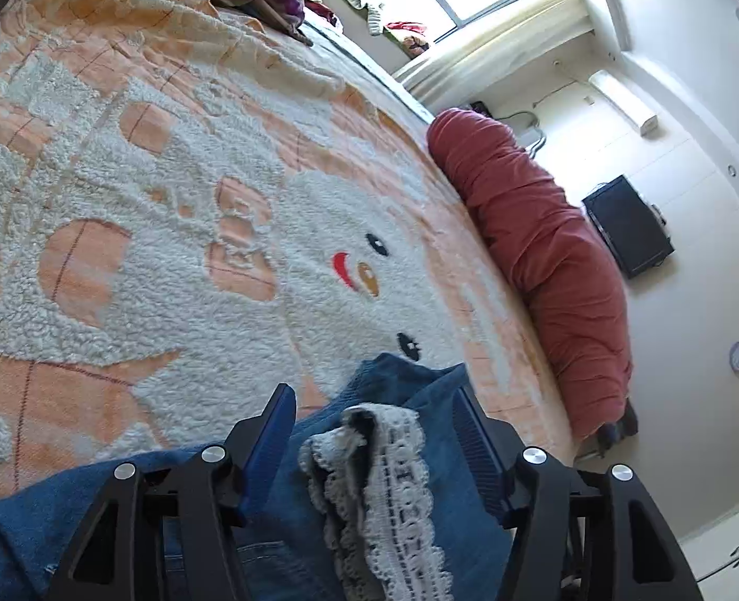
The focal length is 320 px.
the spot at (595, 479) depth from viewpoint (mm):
62
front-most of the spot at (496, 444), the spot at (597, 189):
spot at (496, 444)
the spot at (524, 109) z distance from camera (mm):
2723
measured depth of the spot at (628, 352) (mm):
744
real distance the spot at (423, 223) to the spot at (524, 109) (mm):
3367
